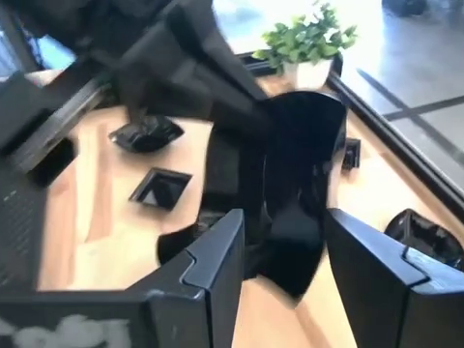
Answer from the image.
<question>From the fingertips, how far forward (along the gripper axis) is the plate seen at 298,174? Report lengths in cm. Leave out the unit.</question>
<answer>5.0</answer>
